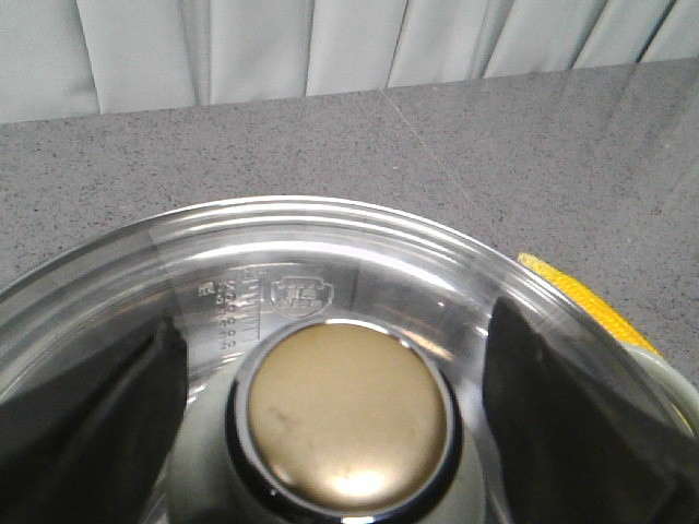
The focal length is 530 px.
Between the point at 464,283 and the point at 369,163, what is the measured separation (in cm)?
28.3

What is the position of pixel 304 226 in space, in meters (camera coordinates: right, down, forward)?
(-0.019, -0.005, 0.219)

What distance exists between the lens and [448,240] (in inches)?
8.47

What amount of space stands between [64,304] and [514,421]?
148 millimetres

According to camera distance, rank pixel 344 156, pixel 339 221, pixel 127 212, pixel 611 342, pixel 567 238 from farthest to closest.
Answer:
1. pixel 344 156
2. pixel 567 238
3. pixel 127 212
4. pixel 339 221
5. pixel 611 342

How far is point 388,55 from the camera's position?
551mm

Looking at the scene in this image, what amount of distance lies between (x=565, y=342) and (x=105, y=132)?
1.339ft

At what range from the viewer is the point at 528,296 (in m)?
0.202

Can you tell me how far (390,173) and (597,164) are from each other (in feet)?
0.711

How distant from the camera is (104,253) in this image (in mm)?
188

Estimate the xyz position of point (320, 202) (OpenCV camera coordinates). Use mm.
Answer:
(-12, -15, 222)

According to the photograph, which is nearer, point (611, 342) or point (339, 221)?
point (611, 342)

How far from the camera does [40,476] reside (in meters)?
0.065

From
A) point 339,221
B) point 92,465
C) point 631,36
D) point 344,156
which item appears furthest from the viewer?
point 631,36

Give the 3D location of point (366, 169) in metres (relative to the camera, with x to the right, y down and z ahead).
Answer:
(0.014, -0.060, 0.473)

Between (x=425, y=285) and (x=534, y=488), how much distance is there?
0.421 feet

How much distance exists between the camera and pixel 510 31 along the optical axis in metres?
0.592

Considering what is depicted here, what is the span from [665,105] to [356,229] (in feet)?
1.910

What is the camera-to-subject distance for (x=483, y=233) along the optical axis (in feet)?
1.423

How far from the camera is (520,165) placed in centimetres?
51.1

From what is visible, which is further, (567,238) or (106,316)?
(567,238)

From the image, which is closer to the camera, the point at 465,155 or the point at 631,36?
the point at 465,155

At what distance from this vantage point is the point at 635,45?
27.12 inches
